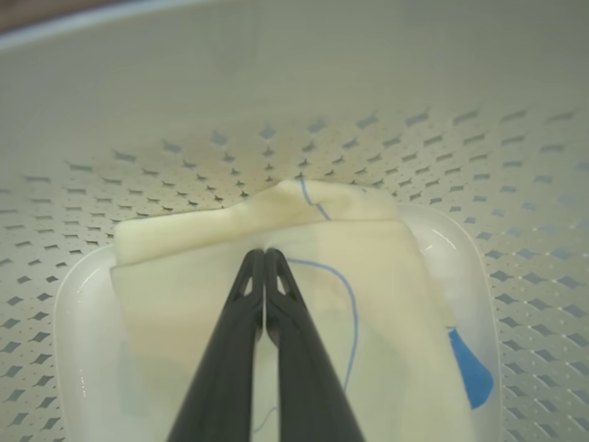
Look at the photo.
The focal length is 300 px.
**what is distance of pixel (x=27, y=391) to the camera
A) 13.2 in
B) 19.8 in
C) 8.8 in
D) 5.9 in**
D

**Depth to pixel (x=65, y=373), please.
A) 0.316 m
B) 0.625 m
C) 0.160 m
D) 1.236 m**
C

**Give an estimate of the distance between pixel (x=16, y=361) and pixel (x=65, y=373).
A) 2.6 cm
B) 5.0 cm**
A

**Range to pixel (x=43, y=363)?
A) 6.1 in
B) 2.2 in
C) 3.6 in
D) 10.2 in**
A

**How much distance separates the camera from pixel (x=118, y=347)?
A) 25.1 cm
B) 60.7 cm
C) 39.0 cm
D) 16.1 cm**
D

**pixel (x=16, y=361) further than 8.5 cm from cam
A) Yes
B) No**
A

